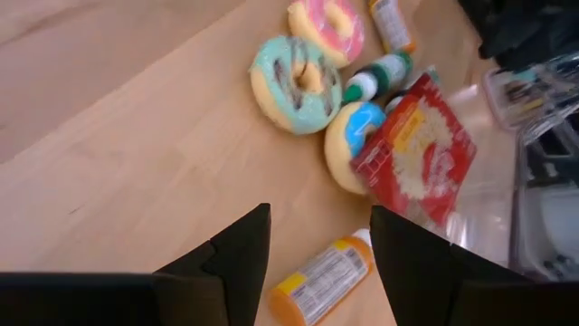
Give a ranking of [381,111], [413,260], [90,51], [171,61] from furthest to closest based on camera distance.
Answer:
1. [381,111]
2. [171,61]
3. [90,51]
4. [413,260]

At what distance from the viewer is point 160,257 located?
0.169m

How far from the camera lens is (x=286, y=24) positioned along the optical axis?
27.4 cm

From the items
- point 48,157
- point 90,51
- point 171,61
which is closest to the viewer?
point 48,157

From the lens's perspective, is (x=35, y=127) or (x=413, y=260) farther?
(x=35, y=127)

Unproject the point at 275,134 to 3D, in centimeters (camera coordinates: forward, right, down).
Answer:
(23.7, -1.3, -2.6)

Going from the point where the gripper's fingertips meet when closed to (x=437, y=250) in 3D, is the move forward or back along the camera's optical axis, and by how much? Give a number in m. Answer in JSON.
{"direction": "back", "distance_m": 0.040}

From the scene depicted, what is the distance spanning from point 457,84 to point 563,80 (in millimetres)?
159

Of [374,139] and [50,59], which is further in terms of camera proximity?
[374,139]

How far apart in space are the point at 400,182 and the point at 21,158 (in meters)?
0.248

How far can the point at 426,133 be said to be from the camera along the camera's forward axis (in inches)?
11.19

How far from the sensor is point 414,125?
0.910 ft

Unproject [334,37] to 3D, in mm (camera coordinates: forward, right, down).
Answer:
(270, 39, -119)

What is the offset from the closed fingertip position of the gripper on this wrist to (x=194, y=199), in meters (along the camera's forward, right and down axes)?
(0.078, -0.073, 0.002)

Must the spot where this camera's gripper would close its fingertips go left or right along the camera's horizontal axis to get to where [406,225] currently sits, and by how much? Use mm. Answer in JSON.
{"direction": "right", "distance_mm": 24}

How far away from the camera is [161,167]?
0.595 ft

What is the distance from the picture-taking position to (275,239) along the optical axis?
214 mm

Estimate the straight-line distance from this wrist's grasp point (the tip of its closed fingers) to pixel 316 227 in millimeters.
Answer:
131

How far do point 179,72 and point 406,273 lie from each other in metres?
0.191

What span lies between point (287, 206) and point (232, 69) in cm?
11.5

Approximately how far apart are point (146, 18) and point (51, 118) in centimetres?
9.2

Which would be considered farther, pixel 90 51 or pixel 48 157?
pixel 90 51

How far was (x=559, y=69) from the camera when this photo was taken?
450 millimetres

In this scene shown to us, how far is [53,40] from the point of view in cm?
16.5

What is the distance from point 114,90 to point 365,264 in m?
0.207

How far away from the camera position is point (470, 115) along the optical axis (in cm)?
46.3

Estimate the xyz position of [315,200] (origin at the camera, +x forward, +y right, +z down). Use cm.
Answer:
(24.3, 1.9, 2.8)
